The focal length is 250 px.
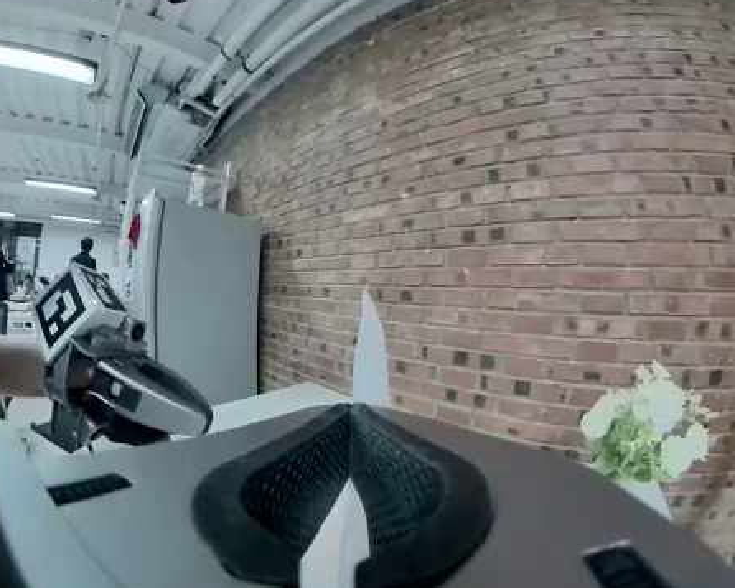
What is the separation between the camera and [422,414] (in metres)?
0.764

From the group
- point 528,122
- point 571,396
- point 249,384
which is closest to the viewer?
point 571,396

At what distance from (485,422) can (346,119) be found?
1280mm

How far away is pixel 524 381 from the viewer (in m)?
0.597

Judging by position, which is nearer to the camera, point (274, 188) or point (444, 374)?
point (444, 374)

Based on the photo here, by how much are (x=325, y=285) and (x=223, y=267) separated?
496 mm

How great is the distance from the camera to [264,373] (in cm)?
129.0

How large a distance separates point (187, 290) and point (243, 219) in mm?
440

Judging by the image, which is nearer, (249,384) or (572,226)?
(572,226)

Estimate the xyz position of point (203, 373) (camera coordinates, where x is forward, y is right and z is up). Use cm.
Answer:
(97.0, -73.6, -36.5)

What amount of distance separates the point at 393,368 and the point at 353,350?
0.178 m

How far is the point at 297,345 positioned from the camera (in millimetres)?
1126

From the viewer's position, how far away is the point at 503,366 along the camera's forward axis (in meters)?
0.633

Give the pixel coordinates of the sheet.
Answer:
(368,348)

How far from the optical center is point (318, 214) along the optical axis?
105.8 centimetres

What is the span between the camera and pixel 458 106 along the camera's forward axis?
2.258 ft

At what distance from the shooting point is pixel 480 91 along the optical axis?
0.641 meters

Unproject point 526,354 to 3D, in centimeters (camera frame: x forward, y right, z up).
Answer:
(59.9, 42.5, -16.4)
